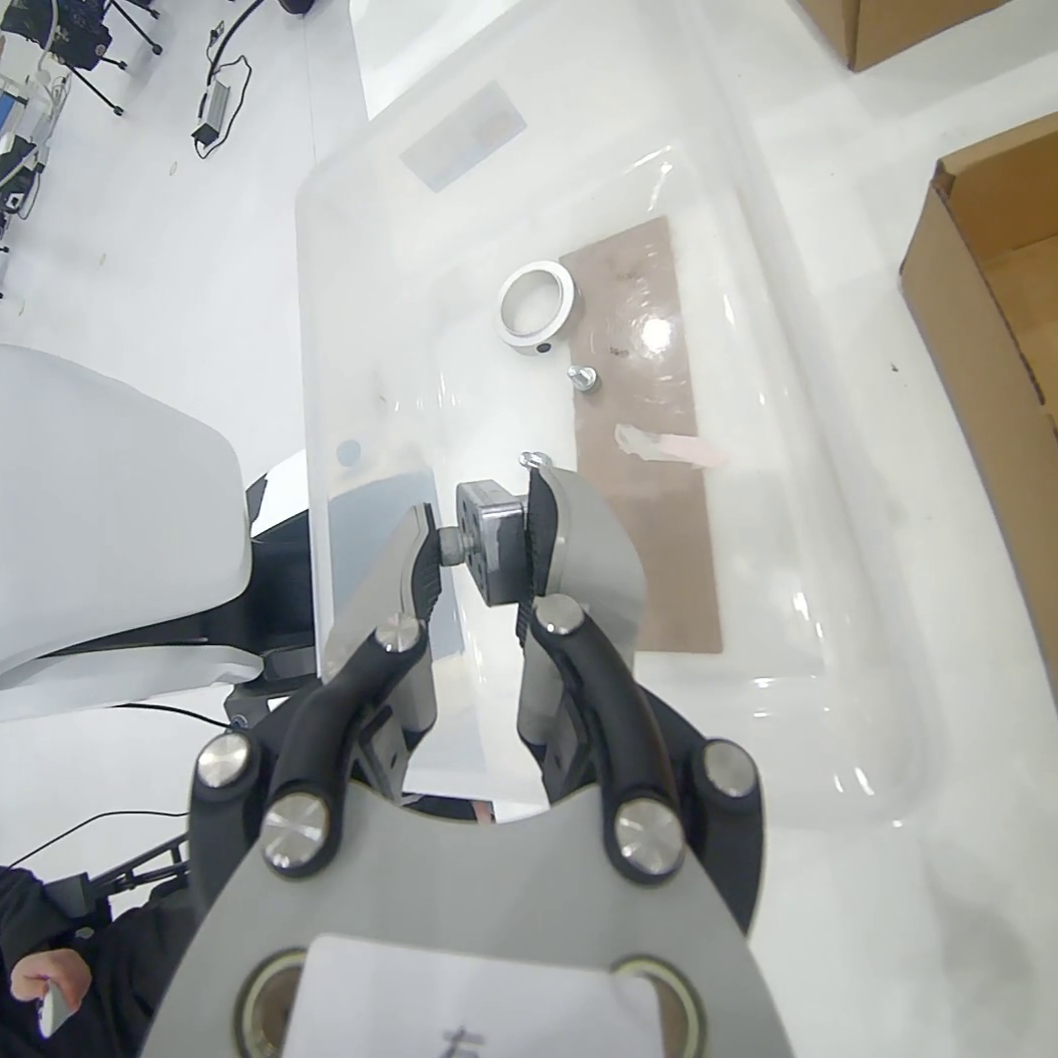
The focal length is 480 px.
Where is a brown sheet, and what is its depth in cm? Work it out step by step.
Position in the image: (650, 499)
Endpoints: (602, 241), (683, 652)
Size in the image = sqrt((683 - 602)^2 + (652 - 241)^2) = 419 px
Real size: about 21.7 cm
Distance from the camera = focal length * real size / size in the image = 480 * 21.7 / 419 = 24.9 cm
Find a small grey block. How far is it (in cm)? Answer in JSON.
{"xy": [497, 546], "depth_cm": 11.8}
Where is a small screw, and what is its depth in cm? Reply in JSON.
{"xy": [584, 378], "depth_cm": 24.5}
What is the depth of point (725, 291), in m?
0.227
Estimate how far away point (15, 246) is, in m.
3.038
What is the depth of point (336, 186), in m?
0.247
